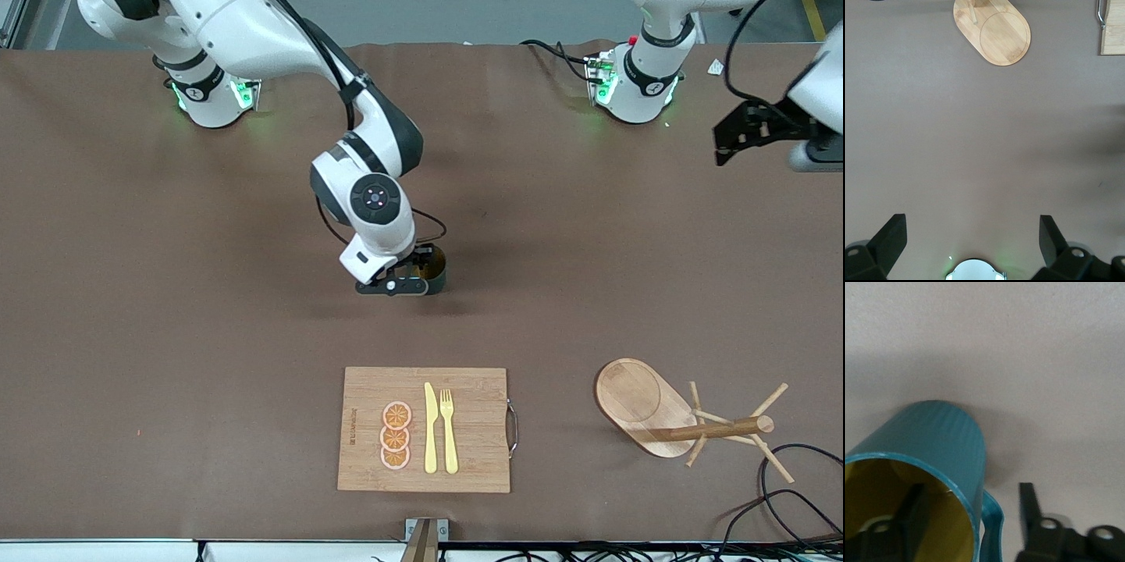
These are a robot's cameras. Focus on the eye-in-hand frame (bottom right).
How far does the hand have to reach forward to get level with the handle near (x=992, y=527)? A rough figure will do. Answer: 4 centimeters.
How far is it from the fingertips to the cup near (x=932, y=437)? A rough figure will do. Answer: 4 centimeters.
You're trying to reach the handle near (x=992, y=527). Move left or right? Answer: Right.
